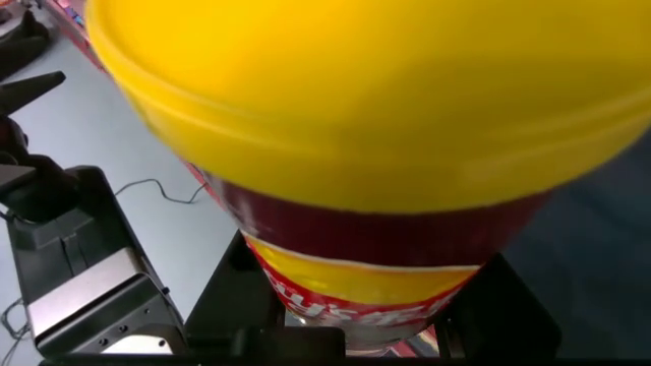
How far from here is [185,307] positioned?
1.197m

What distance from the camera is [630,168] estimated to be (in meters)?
0.270

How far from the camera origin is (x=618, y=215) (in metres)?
0.250

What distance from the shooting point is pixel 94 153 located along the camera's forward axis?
165.4cm

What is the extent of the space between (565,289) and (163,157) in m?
1.627

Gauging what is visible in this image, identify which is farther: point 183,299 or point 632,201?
point 183,299

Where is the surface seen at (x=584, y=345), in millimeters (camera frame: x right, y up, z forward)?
(163, -102, 208)

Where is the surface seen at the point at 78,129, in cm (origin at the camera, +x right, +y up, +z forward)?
(-130.4, 28.3, 176.1)

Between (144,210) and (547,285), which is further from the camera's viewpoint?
(144,210)

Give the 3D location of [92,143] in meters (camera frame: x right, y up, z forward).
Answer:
(-1.184, 0.198, 1.690)

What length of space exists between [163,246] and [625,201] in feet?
4.642

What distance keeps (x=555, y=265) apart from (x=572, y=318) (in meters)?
0.035

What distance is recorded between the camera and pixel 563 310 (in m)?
0.220

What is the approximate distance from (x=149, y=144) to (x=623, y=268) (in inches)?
69.24

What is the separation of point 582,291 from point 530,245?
0.041 meters

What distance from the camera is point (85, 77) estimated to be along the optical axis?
197.7 centimetres

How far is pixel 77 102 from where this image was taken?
6.170 ft

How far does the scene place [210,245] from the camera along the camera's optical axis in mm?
1296

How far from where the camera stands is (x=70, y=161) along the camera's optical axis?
166.2cm

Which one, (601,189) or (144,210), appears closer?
(601,189)

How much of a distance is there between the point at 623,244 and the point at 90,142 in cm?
204.7
